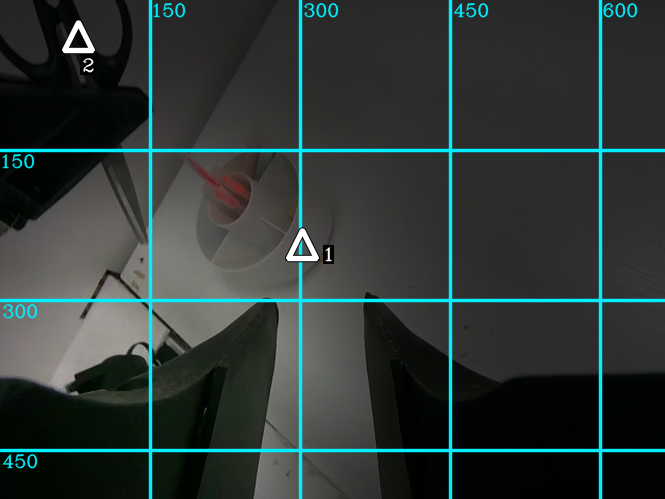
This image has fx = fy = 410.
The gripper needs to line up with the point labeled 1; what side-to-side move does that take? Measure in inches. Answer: 1.1 to the left
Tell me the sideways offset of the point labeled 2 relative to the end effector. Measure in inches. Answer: 4.9 to the left
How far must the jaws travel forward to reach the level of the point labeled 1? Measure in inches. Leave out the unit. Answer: 8.3
